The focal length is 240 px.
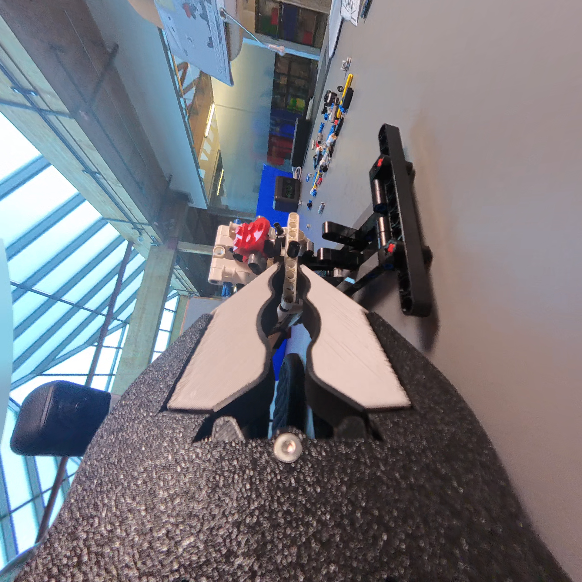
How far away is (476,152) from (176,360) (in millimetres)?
121

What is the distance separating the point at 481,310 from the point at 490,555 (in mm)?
57

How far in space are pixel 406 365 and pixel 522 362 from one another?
2.7 centimetres

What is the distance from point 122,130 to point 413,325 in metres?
5.669

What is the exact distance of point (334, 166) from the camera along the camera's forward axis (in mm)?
282

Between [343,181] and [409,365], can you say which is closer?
[409,365]

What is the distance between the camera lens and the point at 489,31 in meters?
0.084

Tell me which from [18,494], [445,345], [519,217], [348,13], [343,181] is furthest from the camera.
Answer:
[18,494]

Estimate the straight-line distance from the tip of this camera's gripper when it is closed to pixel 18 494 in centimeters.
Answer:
735.6

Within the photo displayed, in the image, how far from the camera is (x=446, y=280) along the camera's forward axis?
0.090m

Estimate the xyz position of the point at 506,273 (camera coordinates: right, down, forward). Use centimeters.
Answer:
(6.0, -0.5, 6.8)

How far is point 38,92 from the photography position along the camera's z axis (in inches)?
103.56

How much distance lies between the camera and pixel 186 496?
0.045 meters

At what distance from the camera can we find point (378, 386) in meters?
0.069

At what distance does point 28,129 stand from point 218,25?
4522mm

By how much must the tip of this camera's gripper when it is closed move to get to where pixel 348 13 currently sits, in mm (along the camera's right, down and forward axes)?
(68, -314, 136)

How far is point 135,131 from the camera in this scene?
4382 millimetres

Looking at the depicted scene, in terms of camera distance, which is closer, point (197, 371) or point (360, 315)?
point (197, 371)

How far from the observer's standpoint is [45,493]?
15.119ft

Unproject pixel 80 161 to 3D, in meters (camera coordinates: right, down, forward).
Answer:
(-3.022, -1.867, 3.510)

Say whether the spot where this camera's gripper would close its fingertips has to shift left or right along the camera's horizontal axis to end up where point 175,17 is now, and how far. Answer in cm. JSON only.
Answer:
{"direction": "left", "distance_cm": 18.4}

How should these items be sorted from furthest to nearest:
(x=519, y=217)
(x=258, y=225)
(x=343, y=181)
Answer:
(x=343, y=181), (x=258, y=225), (x=519, y=217)

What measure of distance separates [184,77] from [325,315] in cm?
602.2

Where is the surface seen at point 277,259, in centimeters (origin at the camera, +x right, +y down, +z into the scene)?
(-0.8, -1.8, 14.3)

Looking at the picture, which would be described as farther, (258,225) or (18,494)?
(18,494)

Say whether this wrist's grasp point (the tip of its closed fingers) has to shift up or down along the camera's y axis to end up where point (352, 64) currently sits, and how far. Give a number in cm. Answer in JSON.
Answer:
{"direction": "up", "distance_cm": 22.4}

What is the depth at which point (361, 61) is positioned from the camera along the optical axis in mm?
227
